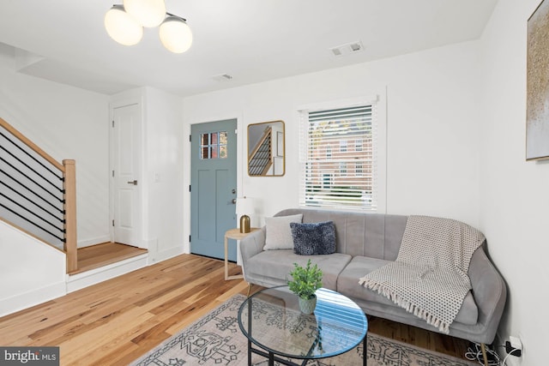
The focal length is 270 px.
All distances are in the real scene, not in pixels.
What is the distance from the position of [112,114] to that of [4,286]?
2.64 meters

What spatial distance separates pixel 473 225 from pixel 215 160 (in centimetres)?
315

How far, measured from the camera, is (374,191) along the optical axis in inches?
115

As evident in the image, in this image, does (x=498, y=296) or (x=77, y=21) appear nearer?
(x=498, y=296)

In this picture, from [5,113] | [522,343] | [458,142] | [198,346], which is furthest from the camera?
[5,113]

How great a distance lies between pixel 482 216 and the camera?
234 cm

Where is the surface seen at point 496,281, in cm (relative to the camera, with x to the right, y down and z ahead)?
(138, 61, 167)

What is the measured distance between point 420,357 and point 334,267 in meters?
0.83

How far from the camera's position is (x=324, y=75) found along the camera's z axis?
3.13m

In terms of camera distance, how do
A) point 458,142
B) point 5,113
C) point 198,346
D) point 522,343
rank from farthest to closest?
point 5,113 → point 458,142 → point 198,346 → point 522,343

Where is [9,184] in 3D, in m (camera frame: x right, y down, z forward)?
(-3.19, 0.02, 3.25)

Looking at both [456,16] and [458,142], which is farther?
[458,142]

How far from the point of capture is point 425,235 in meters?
2.40

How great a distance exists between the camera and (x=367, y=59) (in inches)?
112

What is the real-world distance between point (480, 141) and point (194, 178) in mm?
3575

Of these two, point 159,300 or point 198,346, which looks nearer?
point 198,346

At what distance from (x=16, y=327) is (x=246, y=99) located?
3242 millimetres

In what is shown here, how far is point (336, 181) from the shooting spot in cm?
313

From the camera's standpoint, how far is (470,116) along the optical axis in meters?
2.46

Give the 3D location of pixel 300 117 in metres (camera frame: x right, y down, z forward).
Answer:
(0.32, -0.80, 3.30)

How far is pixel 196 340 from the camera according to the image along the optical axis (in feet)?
6.70

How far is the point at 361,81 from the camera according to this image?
2932 mm

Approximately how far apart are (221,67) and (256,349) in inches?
109
